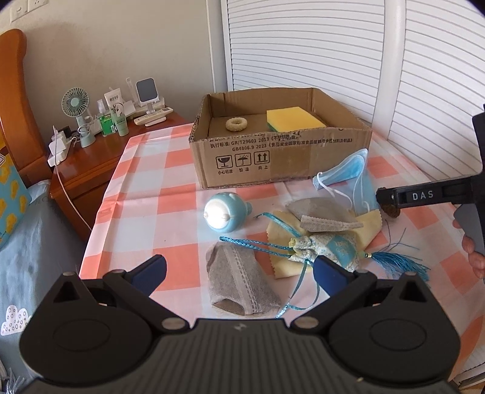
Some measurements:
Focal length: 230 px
In this photo, which edge of the grey non-woven pouch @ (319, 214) faces toward the blue-and-white round toy: left or right?
left
To shift a zoomed-in viewing window from the grey non-woven pouch over to the blue-and-white round toy, would the window move left or right?
left
